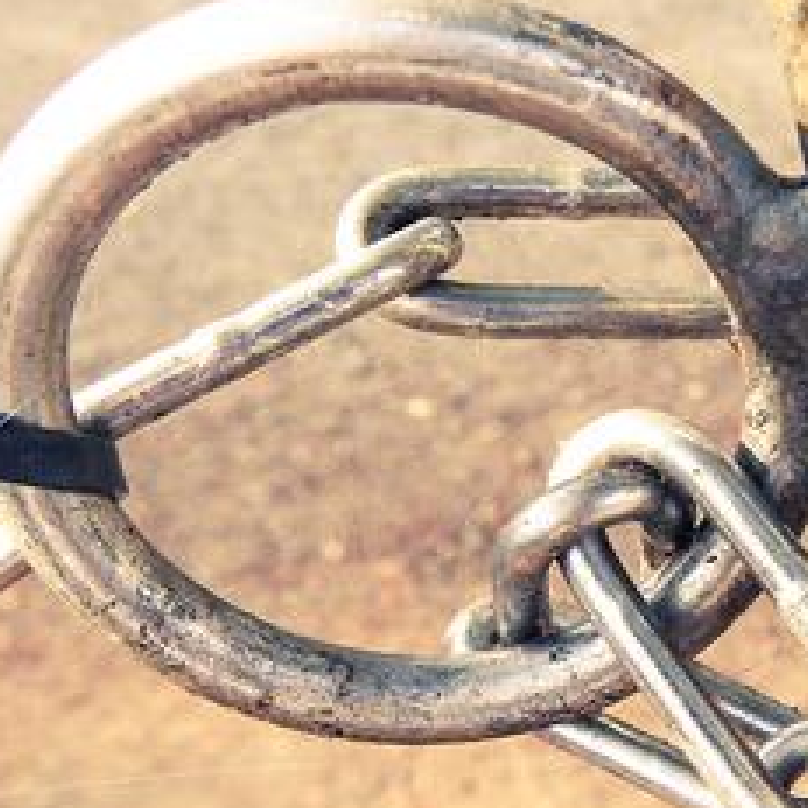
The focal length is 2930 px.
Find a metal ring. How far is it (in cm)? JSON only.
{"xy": [271, 82], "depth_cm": 35.9}
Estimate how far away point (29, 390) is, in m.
0.37
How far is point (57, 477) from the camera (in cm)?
37.7
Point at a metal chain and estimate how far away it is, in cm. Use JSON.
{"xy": [676, 484], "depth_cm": 39.3}
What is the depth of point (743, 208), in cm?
38.1
